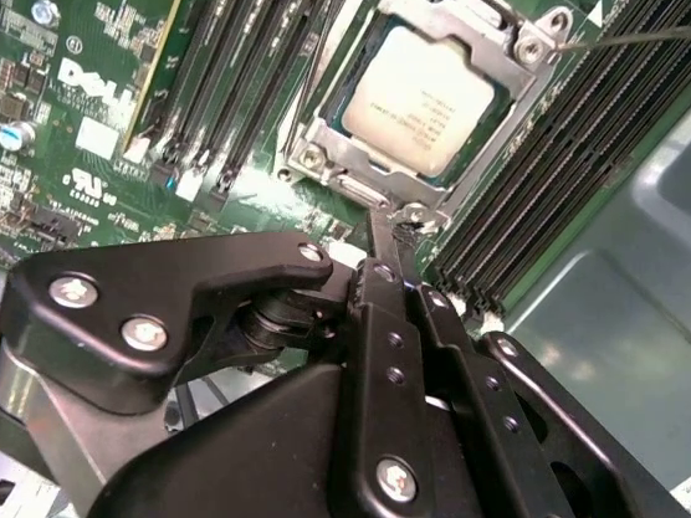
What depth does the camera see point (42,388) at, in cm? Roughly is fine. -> 7
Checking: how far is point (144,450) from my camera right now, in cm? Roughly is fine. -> 6
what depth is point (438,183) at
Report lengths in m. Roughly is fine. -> 0.19
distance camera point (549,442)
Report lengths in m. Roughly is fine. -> 0.10
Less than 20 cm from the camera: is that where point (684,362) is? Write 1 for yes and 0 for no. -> 1
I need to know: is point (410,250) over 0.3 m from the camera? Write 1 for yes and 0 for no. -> 0
